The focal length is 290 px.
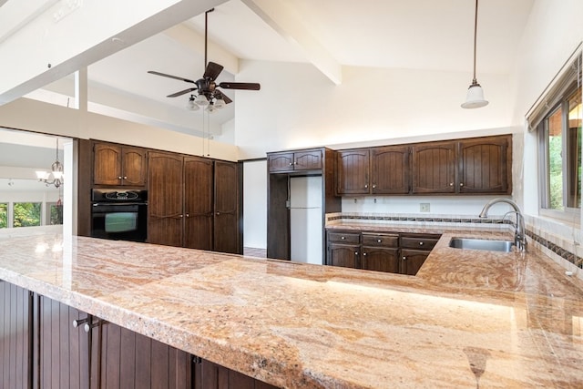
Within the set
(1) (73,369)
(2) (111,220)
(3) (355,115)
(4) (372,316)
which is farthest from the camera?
(3) (355,115)

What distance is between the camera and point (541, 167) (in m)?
2.36

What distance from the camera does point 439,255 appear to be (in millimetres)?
1942

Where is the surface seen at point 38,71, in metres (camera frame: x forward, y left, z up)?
(1.94, 1.67, 0.81)

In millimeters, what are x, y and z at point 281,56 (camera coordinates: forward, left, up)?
(5168, 168, 2433)

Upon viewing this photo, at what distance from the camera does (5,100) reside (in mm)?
2412

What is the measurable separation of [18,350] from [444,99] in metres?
4.76

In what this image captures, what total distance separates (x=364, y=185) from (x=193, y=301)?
12.2ft

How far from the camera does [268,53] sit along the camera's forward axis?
5.18 meters

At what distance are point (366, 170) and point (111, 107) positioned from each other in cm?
517

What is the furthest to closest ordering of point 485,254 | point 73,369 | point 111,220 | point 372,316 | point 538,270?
point 111,220 > point 485,254 > point 538,270 > point 73,369 > point 372,316

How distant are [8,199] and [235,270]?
11.0 meters

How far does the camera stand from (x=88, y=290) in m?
0.96

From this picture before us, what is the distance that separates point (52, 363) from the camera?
1300 millimetres

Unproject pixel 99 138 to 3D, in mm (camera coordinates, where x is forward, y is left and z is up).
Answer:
(3885, 2533, 746)

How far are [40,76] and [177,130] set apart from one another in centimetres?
585

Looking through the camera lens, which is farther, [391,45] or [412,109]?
[412,109]

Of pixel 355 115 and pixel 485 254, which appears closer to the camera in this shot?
pixel 485 254

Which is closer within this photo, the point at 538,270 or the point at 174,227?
the point at 538,270

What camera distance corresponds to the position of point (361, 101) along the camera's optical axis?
15.2 feet

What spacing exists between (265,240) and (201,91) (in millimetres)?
3445

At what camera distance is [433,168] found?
386 centimetres

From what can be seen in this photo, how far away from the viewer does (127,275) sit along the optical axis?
44.6 inches
